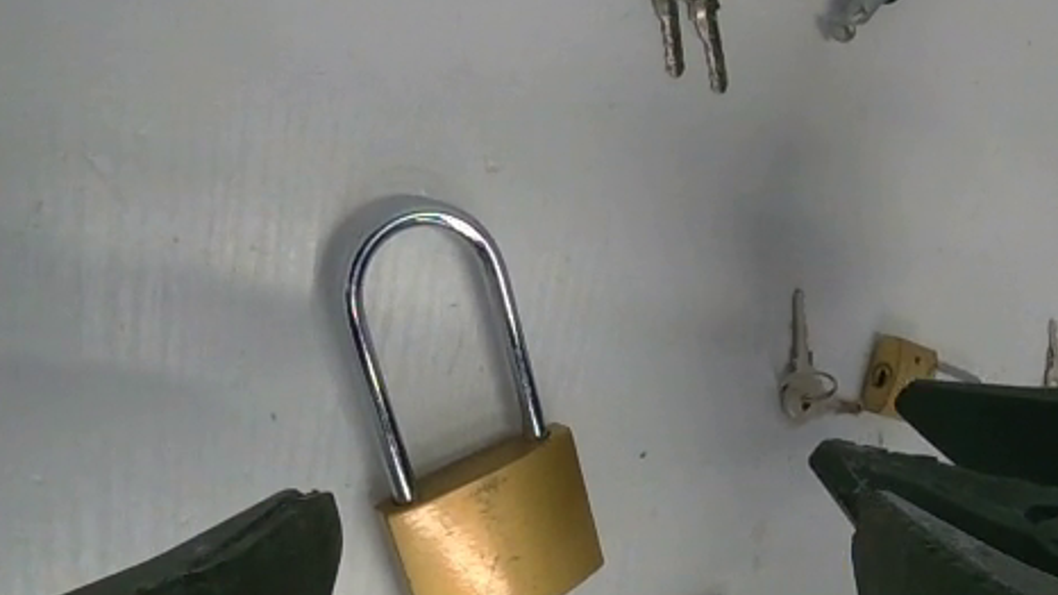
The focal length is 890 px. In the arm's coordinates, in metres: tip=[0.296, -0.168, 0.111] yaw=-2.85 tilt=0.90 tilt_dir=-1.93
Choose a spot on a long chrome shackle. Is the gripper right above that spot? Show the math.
Long chrome shackle: at (507, 319)
Where the gripper would land: (374, 417)
Offset right in the image ~ 0.037 m
Offset up in the image ~ 0.022 m
Image right, in the arm's axes = (cos(yaw), sin(yaw)) = (cos(-2.85), sin(-2.85)) = (-0.958, -0.287)
Image up, in the arm's axes = (-sin(yaw), cos(yaw)) = (0.287, -0.958)
Move = offset right * image right + offset up * image up = 0.037 * (-0.958, -0.287) + 0.022 * (0.287, -0.958) = (-0.029, -0.032) m
Goal = tip + move = (0.296, -0.168) + (-0.029, -0.032) = (0.267, -0.200) m
Length of the move = sqrt((-0.029)**2 + (-0.032)**2) = 0.043 m
Lined up (within 0.02 m)? 0.043 >= 0.02, so no
